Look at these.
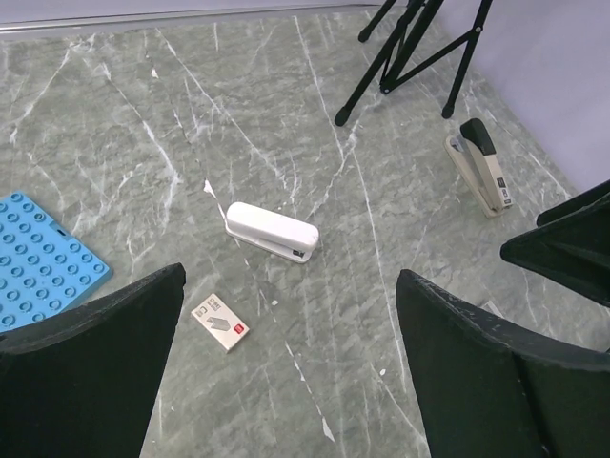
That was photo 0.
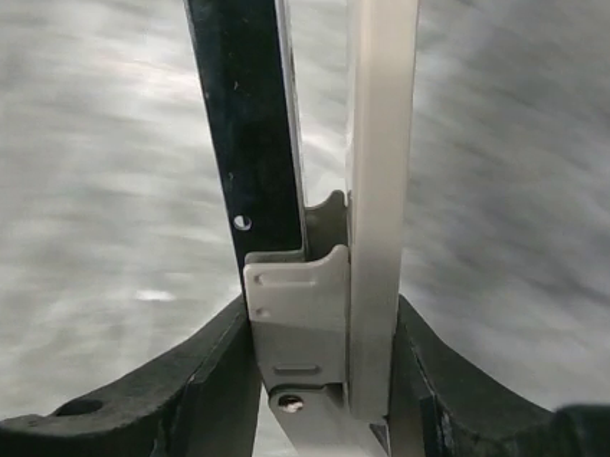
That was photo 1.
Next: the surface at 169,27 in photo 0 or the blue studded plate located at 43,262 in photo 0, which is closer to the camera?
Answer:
the blue studded plate located at 43,262 in photo 0
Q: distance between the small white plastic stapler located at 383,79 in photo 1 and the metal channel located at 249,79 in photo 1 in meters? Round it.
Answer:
Just about 0.02 m.
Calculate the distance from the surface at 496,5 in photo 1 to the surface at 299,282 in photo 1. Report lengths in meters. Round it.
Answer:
I get 0.11 m.
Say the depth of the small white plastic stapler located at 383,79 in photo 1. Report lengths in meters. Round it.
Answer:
Somewhere near 0.08 m.
